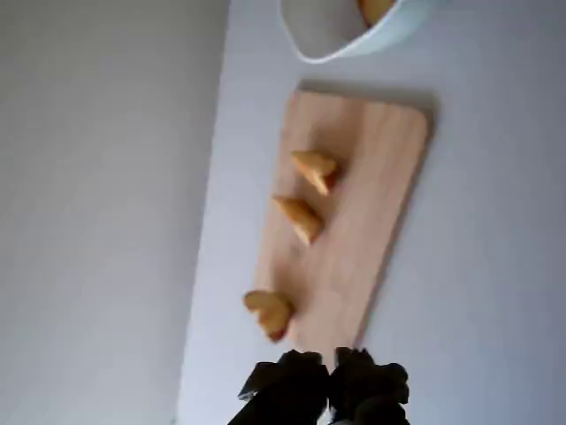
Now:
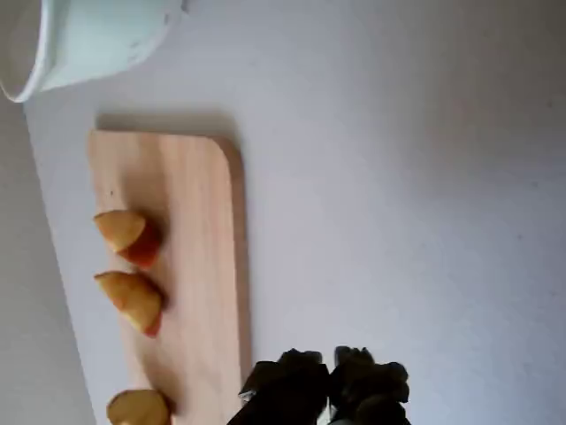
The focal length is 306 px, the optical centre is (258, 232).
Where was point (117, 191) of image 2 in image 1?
[305, 138]
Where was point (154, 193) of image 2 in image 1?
[343, 144]
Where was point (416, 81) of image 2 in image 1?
out of view
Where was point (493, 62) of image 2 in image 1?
out of view
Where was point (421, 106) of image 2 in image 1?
out of view
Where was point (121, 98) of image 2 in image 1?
[334, 69]
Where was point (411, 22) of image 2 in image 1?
out of view
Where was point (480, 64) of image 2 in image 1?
out of view
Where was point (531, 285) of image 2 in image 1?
out of view
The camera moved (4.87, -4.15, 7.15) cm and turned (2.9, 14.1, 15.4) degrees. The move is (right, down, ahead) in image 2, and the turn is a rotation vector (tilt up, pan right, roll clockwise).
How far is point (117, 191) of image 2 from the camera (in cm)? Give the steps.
Match in image 1: (305, 138)
Lens distortion: small
Without the rotation = (305, 138) rotated by (-2.9, -14.1, -15.4) degrees = (206, 155)
Parallax in x = 206 − 117 = 89 px
Pixels from centre = 206 − 258 = -52 px
Depth = (focal length × move right − pixels from centre × move ahead) ÷ parallax = (306 × 4.87 − (-52) × 7.15) ÷ 89 = (1490.22 − (-371.8)) ÷ 89 = 1862.02 ÷ 89 = 20.9 cm
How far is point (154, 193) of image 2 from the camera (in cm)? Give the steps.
Match in image 1: (343, 144)
Lens distortion: small
Without the rotation = (343, 144) rotated by (-2.9, -14.1, -15.4) degrees = (243, 154)
Parallax in x = 243 − 154 = 89 px
Pixels from centre = 243 − 258 = -15 px
Depth = (focal length × move right − pixels from centre × move ahead) ÷ parallax = (306 × 4.87 − (-15) × 7.15) ÷ 89 = (1490.22 − (-107.25)) ÷ 89 = 1597.47 ÷ 89 = 17.9 cm
